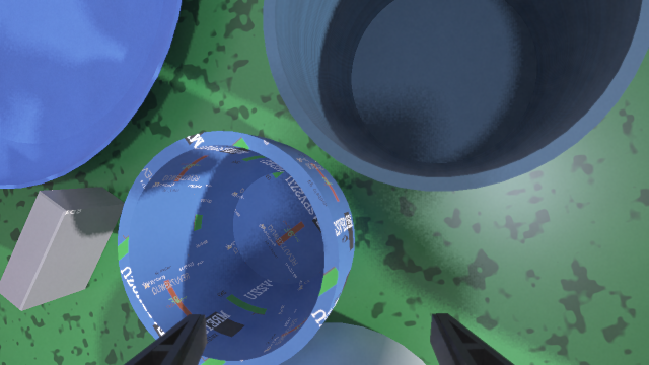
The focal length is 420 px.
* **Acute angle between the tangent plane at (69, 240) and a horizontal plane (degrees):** 90°
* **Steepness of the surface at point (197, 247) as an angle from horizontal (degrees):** 79°
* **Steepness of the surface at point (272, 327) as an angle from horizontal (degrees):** 85°
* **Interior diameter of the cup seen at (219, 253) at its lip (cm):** 7.3 cm
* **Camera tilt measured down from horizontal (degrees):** 75°
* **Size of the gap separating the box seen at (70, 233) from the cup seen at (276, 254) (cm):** 5.1 cm
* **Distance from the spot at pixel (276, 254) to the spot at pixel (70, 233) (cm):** 9.7 cm
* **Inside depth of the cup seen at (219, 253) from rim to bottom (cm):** 6.1 cm
